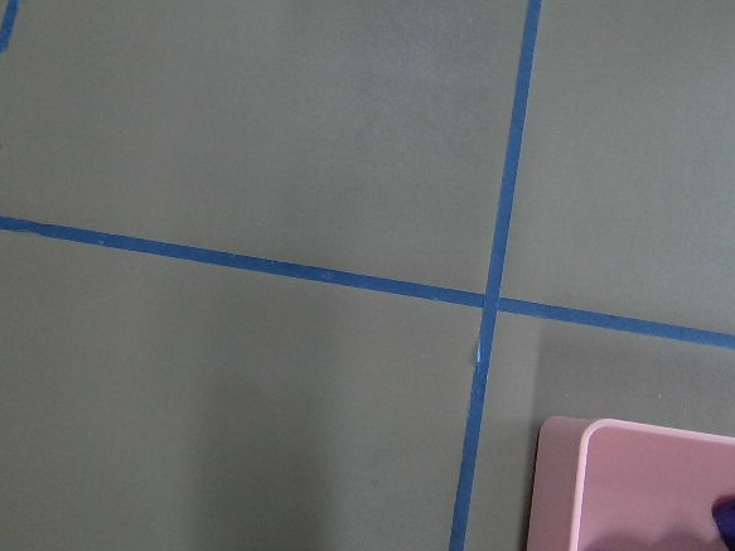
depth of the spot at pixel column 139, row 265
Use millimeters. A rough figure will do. 424
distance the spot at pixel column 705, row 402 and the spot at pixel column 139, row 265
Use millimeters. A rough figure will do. 418
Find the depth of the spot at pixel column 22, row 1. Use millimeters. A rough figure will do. 450
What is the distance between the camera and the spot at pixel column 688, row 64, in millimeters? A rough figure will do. 448
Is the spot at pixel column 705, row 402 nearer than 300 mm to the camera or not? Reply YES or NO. NO
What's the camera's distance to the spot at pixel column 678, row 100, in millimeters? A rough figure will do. 444
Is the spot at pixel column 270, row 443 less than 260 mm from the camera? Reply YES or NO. NO
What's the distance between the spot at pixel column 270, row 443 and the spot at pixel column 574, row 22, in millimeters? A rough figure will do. 390
